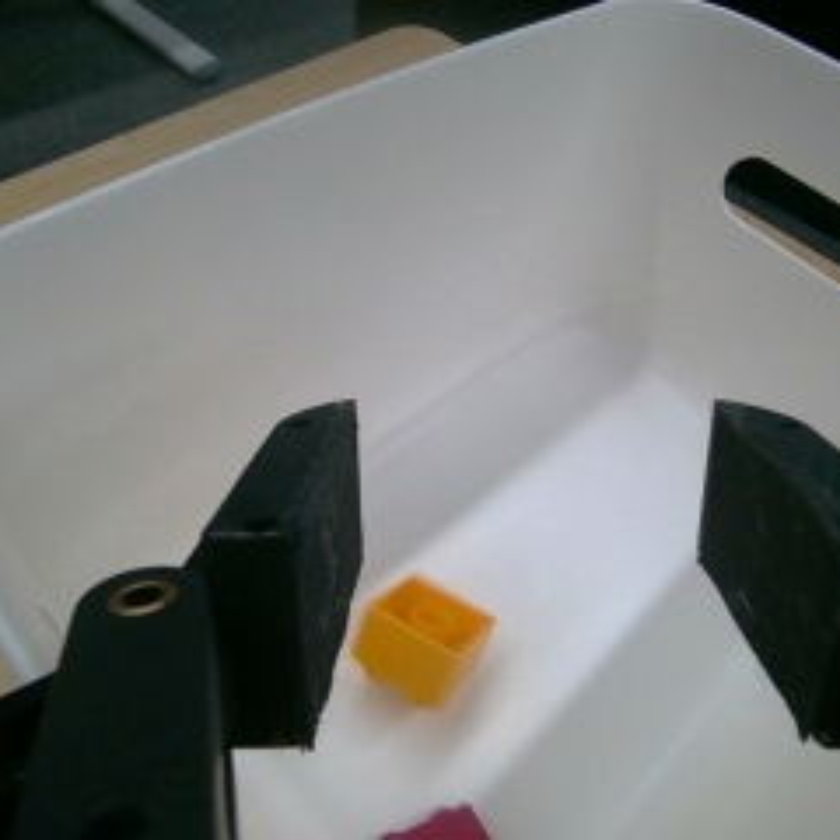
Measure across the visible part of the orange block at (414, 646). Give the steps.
Real size ~ 3.4 cm
Edges: (391, 687), (445, 592)
Size in pixels = sqrt((445 - 391)**2 + (687 - 592)**2) = 109 px
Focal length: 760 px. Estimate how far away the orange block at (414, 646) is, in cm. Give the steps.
Distance = focal length * real size / size in pixels = 760 * 3.4 / 109 = 23.7 cm
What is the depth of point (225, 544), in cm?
7.1
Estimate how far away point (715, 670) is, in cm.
25.9
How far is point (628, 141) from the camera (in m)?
0.274
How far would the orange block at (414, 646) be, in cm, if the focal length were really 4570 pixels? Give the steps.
Distance = focal length * real size / size in pixels = 4570 * 3.4 / 109 = 142.6 cm
